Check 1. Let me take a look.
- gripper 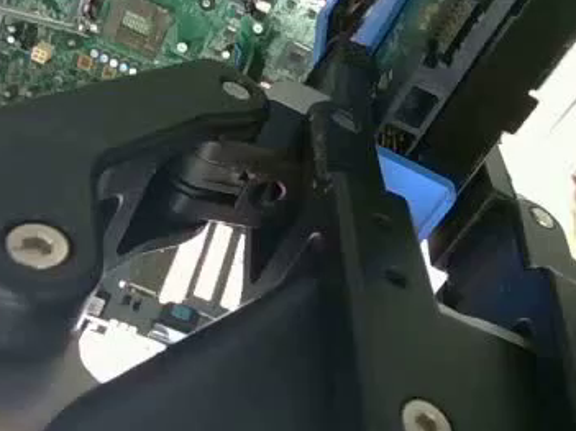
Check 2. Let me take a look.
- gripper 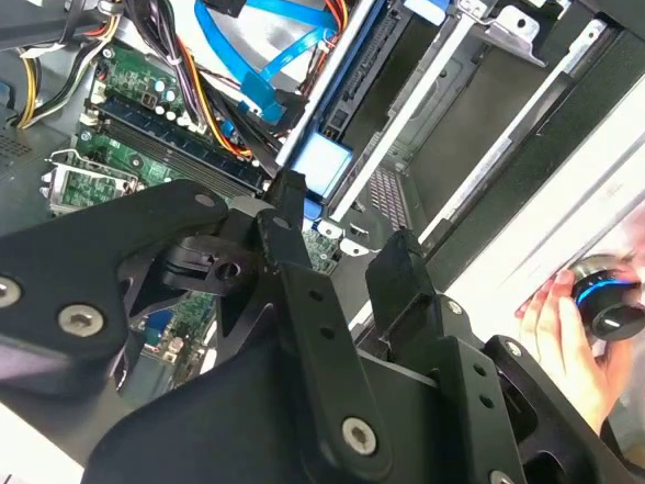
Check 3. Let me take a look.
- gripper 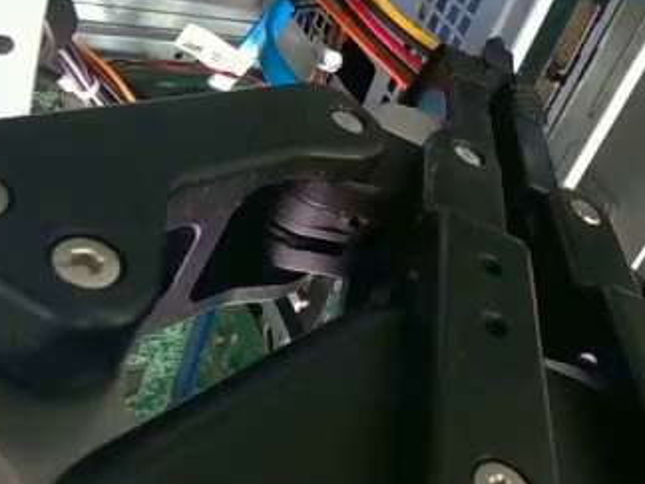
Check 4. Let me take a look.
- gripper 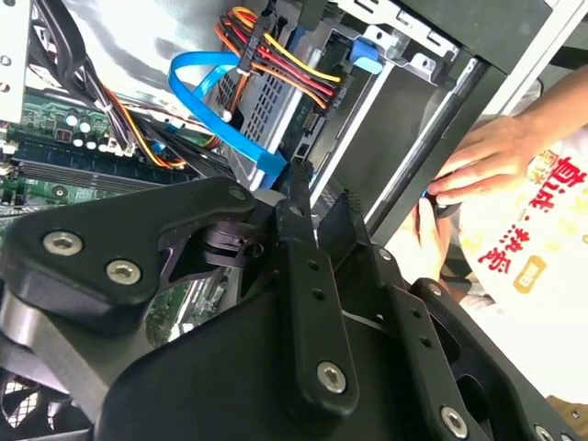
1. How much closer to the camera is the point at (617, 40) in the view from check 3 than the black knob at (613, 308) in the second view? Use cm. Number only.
18.4
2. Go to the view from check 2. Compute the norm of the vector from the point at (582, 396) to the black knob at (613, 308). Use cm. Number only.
9.1
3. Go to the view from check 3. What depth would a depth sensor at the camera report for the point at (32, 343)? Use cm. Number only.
6.9
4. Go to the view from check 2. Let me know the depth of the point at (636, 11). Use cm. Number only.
15.5
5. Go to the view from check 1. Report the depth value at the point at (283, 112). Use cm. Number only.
11.8
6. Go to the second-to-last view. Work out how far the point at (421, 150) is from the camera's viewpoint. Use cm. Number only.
12.0
